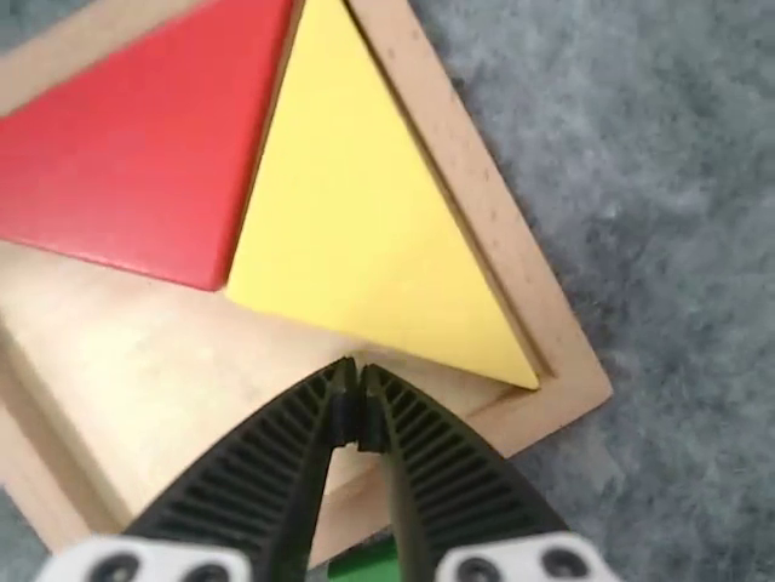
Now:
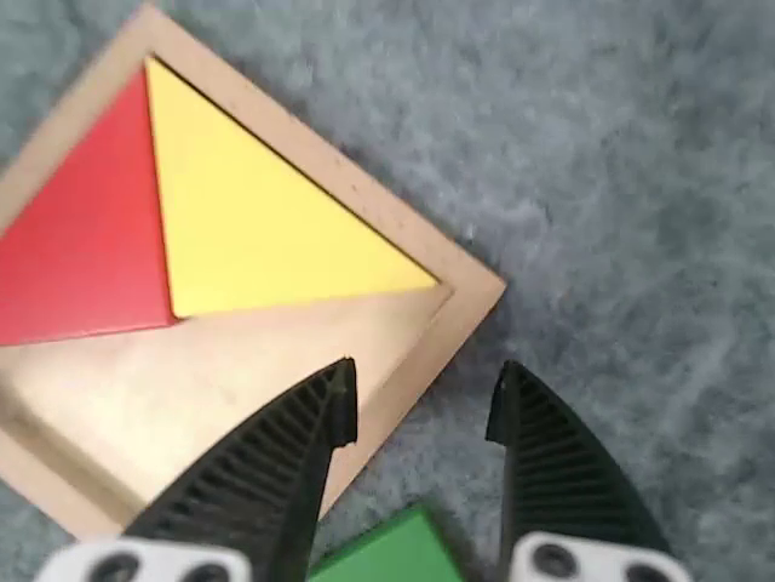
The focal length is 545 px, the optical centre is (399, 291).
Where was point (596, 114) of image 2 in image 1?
out of view
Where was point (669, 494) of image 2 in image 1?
[742, 552]
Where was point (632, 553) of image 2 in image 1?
on the gripper
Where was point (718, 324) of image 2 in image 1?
out of view
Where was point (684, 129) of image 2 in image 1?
out of view
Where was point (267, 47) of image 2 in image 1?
out of view
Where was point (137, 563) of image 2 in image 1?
on the gripper
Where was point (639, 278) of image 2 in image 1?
out of view
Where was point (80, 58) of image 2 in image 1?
out of view
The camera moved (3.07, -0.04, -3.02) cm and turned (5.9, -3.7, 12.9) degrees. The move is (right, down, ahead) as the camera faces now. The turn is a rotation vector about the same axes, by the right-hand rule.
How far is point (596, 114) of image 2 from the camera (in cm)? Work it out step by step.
Match in image 1: out of view, so can't triangulate
Depth by eye ≈ 15.0 cm
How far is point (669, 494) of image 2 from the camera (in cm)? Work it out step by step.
Match in image 1: (742, 552)
Lens distortion: small
Without the rotation = (742, 552) rotated by (-5.9, 3.7, -12.9) degrees = (875, 541)
Disparity in x = 875 − 669 = 206 px
Pixels from centre = 875 − 399 = 476 px
Depth = (focal length × move right − pixels from centre × move ahead) ÷ disparity = (545 × 3.07 − 476 × (-3.02)) ÷ 206 = (1673.15 − (-1437.52)) ÷ 206 = 3110.67 ÷ 206 = 15.1 cm
